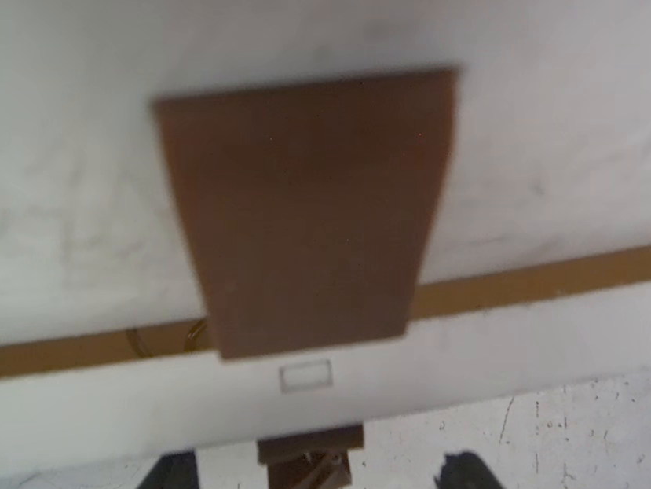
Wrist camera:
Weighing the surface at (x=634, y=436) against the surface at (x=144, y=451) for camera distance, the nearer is the surface at (x=144, y=451).
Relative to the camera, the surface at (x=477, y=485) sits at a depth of 0.086 metres.
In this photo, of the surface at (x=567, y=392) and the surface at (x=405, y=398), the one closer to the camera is the surface at (x=405, y=398).
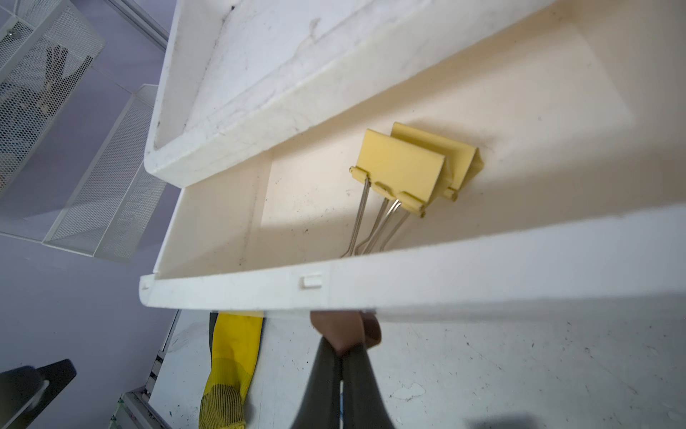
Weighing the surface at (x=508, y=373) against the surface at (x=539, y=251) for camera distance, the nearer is the surface at (x=539, y=251).
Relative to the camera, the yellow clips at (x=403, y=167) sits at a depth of 0.113 metres.
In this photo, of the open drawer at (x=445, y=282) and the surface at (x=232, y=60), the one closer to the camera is the open drawer at (x=445, y=282).
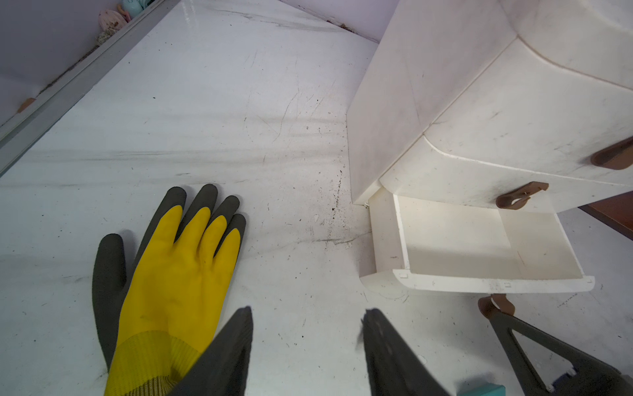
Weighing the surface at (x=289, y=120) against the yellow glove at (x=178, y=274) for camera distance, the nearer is the yellow glove at (x=178, y=274).
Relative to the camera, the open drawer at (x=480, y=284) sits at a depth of 0.231 metres.
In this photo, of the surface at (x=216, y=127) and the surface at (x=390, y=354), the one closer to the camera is the surface at (x=390, y=354).
